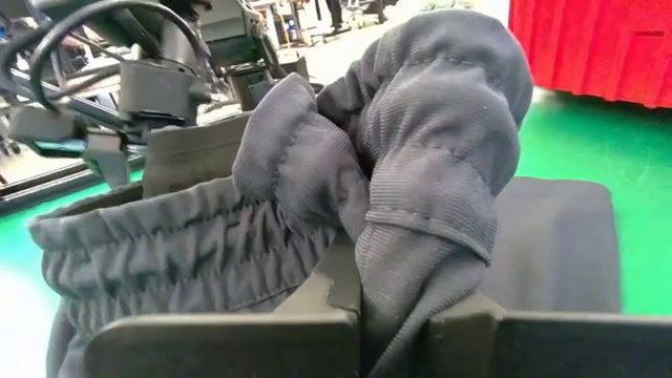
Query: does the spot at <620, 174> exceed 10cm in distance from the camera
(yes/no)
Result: yes
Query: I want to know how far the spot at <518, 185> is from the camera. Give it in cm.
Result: 27.7cm
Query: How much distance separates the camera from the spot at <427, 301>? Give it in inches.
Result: 2.4in
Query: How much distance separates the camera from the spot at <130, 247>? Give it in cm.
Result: 12.8cm
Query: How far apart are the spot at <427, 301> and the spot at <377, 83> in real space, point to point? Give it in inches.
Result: 2.2in
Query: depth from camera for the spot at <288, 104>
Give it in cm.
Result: 9.9cm
